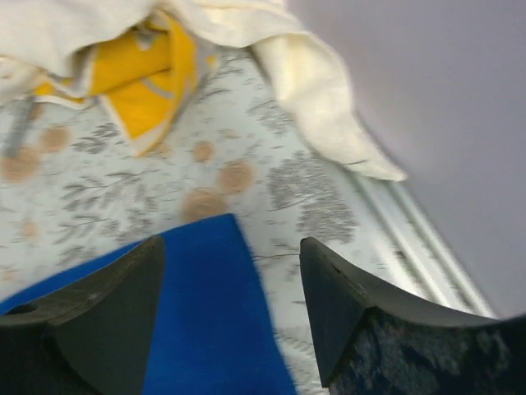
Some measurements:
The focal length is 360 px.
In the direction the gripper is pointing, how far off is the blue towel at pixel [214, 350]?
Around 0.006m.

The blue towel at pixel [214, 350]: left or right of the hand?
Left.

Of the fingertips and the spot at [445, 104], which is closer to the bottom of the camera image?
The fingertips.

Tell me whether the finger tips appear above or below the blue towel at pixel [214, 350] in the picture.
Above.

